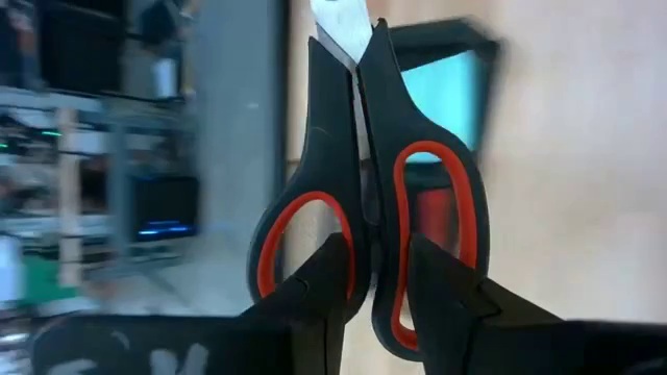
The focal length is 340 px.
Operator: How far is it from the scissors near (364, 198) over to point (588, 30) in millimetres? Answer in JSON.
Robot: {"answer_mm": 211}
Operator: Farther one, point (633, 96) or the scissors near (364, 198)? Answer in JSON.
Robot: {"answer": "point (633, 96)"}
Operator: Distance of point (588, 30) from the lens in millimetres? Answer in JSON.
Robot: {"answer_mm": 210}
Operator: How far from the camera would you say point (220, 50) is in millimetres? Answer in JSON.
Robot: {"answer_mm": 2476}
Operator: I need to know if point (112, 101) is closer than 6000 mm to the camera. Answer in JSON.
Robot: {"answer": true}
